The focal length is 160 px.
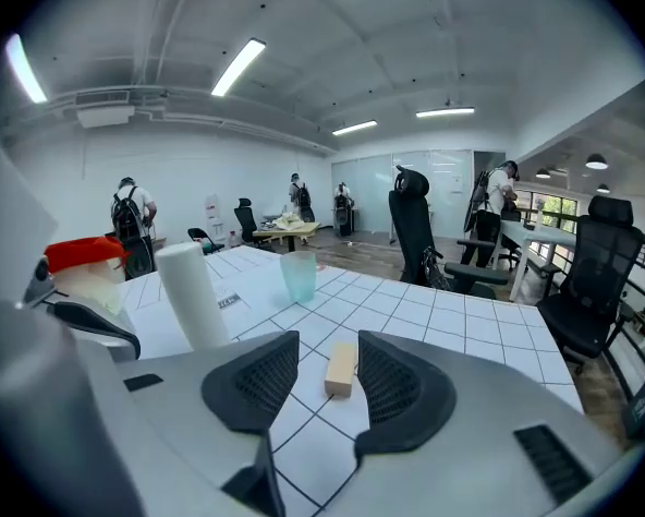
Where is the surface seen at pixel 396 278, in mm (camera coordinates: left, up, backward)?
(-970, -274, -2057)

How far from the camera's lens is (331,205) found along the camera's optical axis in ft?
18.99

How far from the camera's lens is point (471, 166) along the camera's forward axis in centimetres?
281.5

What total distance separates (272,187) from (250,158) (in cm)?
90.7

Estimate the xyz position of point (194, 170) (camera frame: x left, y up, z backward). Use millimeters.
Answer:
(2536, 1679, -2536)

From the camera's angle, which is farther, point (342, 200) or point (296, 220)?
point (342, 200)

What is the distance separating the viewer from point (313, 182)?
501.8 centimetres

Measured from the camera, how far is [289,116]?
337.5 centimetres

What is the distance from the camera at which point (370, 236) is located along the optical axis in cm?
445.3

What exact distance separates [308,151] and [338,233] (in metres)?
2.87

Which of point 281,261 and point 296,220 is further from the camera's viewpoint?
point 296,220

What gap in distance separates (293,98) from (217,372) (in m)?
5.08

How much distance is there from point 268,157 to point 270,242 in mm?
2233

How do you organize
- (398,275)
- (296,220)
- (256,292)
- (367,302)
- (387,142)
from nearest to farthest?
(367,302) < (256,292) < (296,220) < (398,275) < (387,142)

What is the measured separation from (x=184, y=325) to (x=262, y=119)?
179.97 inches

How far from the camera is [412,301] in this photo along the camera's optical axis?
32.1 centimetres

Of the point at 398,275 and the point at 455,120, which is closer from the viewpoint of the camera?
the point at 398,275

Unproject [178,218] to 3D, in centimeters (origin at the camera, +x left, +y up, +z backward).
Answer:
(271.7, 70.8, -249.4)

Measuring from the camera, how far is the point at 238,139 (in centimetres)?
303.0

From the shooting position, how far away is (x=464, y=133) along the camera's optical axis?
2.61 meters

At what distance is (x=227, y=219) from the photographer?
3.24m

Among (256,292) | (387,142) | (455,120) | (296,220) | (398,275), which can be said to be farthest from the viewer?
(387,142)

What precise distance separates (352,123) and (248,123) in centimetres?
325.2
